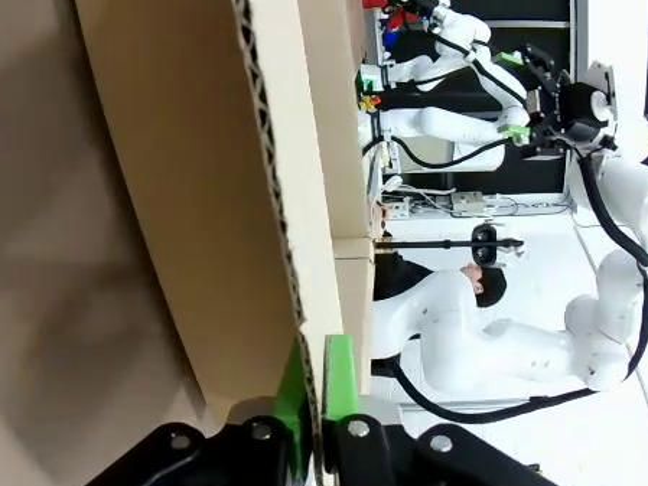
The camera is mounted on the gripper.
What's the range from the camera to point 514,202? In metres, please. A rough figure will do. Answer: ~5.1m.
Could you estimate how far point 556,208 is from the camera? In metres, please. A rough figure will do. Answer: ~5.1m.
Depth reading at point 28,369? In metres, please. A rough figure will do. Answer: ~0.2m.
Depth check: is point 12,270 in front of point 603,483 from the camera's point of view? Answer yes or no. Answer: Yes.
